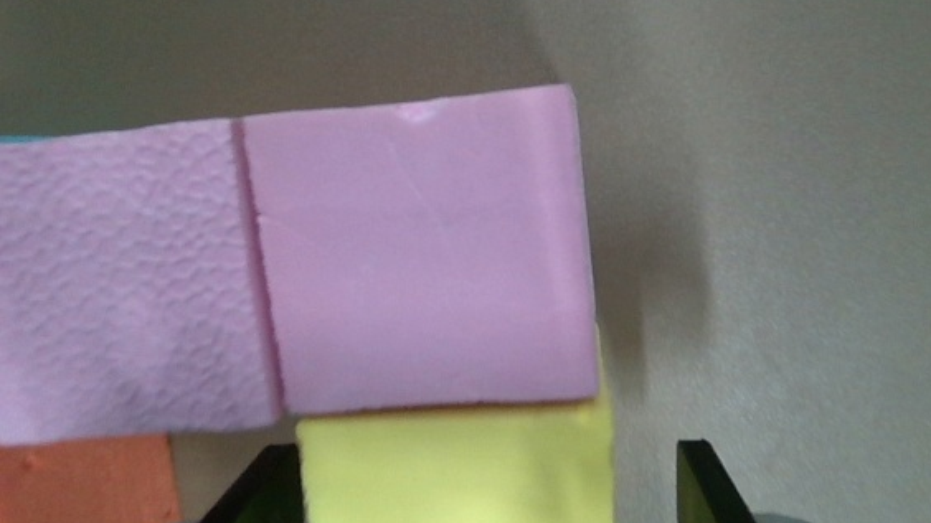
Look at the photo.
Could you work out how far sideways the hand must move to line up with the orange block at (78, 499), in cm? left by 10.5 cm
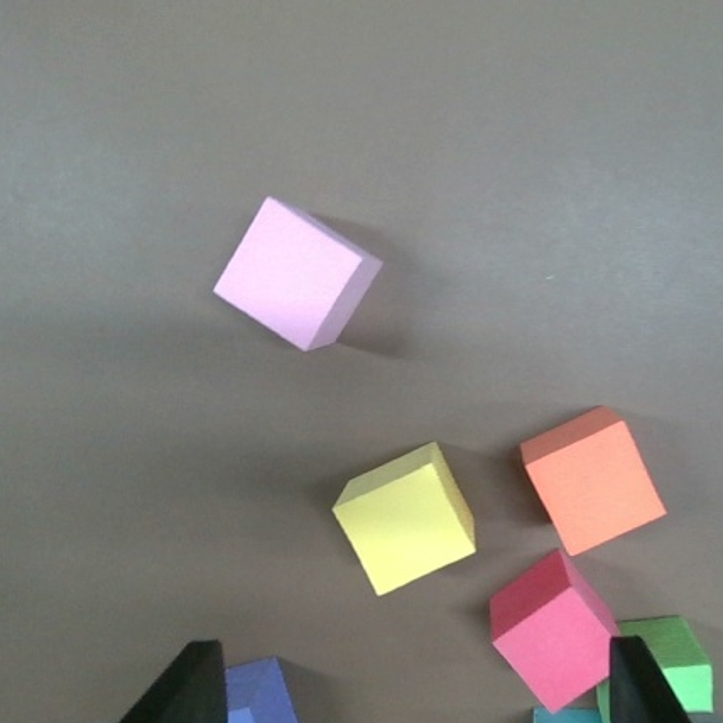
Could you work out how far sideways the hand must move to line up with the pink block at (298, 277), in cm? left by 7.4 cm
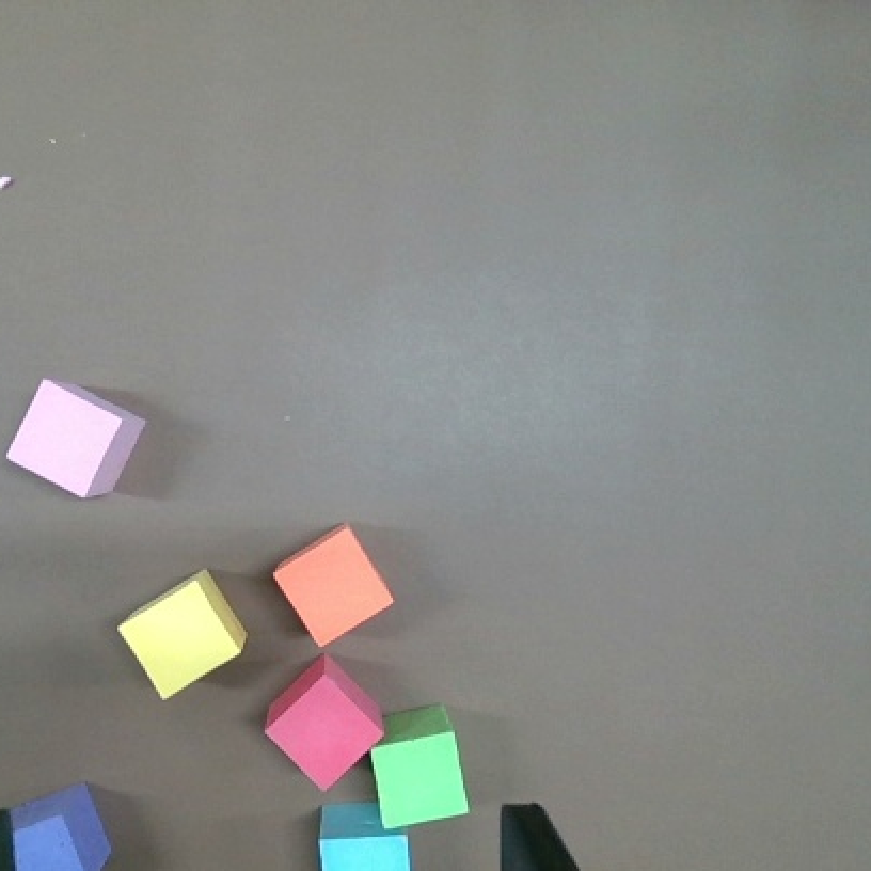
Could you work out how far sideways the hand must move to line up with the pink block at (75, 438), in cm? left by 14.4 cm
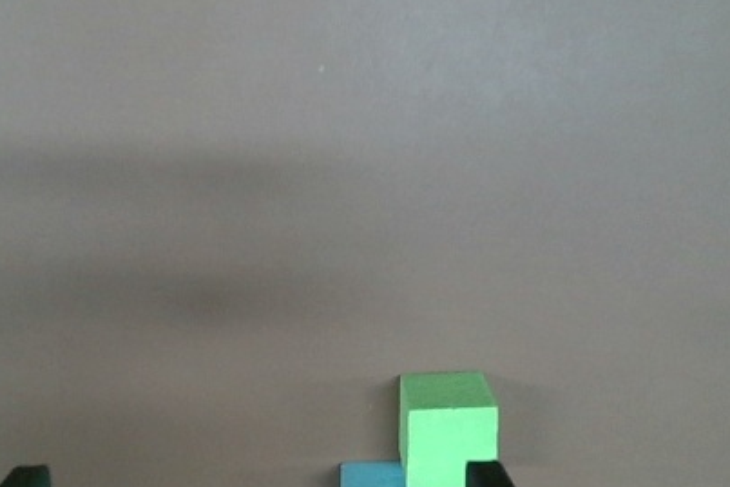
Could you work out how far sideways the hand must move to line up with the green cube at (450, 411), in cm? right by 10.8 cm
